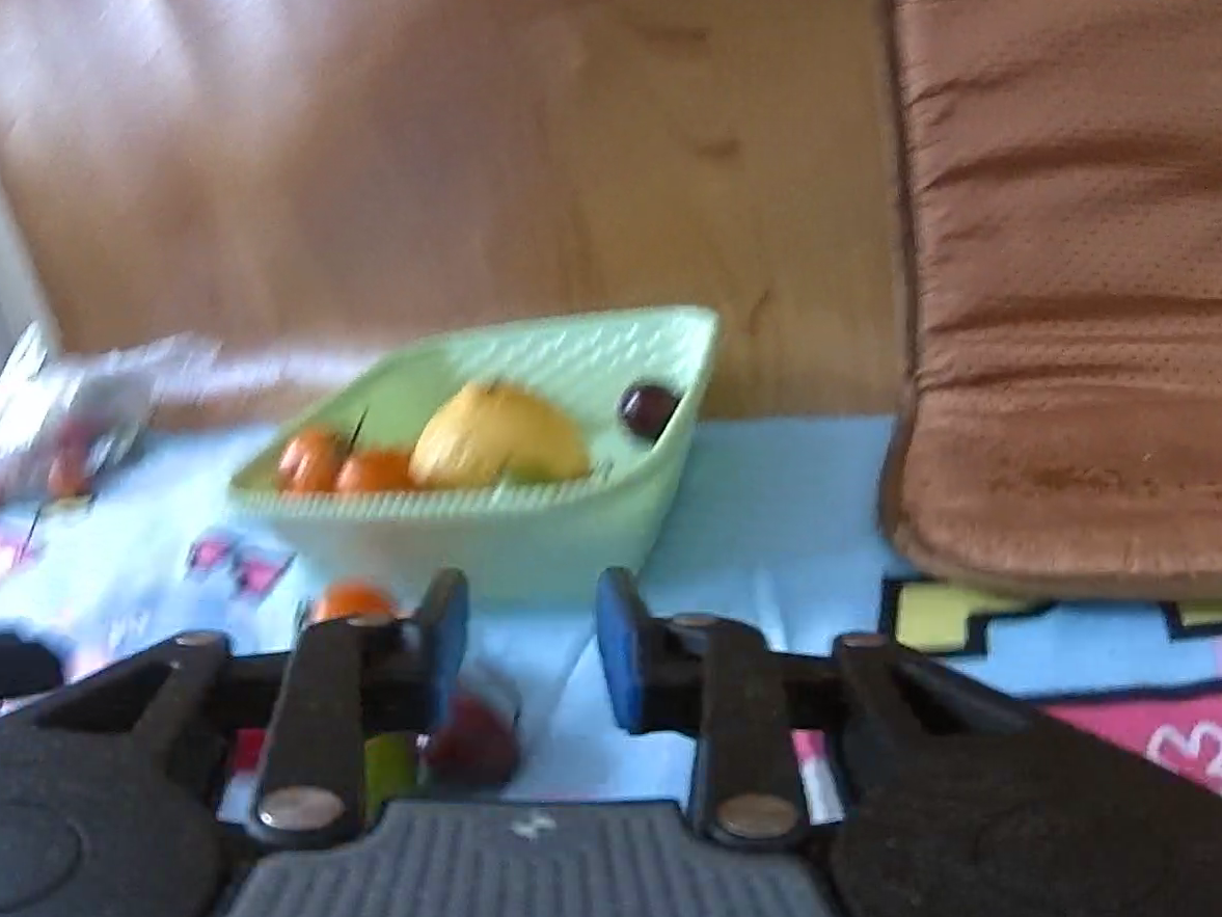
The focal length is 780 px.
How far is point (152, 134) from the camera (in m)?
0.486
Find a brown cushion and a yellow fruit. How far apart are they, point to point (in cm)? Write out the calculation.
Brown cushion: pixel (1132, 62), depth ~ 21.1 cm
Yellow fruit: pixel (492, 433), depth ~ 26.0 cm
Gap in the image plane ~ 28.6 cm
Depth gap = 26.0 - 21.1 = 4.9 cm
Straight-line distance = sqrt(gap in the image plane**2 + depth gap**2) = sqrt(28.6**2 + 4.9**2) = 29.0 cm
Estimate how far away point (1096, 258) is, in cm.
25.1
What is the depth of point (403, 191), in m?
0.417
